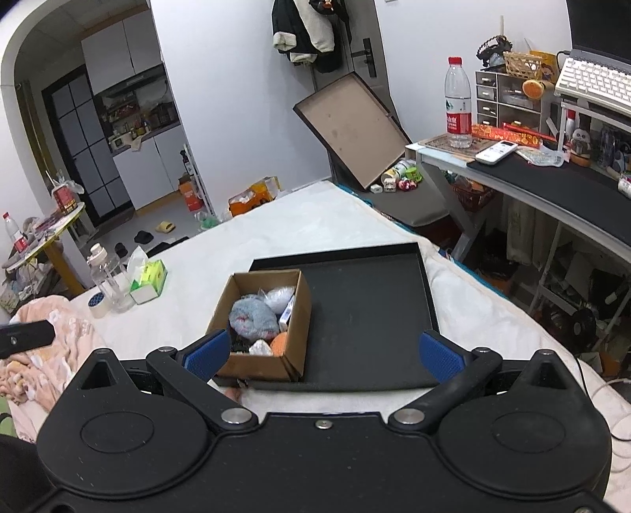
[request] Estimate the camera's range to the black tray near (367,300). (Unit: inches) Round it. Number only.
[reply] 23
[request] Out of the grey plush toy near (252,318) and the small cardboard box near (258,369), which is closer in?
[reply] small cardboard box
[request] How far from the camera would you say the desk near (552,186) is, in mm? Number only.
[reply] 407
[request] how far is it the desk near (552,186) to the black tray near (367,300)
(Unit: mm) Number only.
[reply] 440
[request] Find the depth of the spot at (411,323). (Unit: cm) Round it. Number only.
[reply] 53
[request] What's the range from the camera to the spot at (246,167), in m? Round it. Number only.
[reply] 1.80
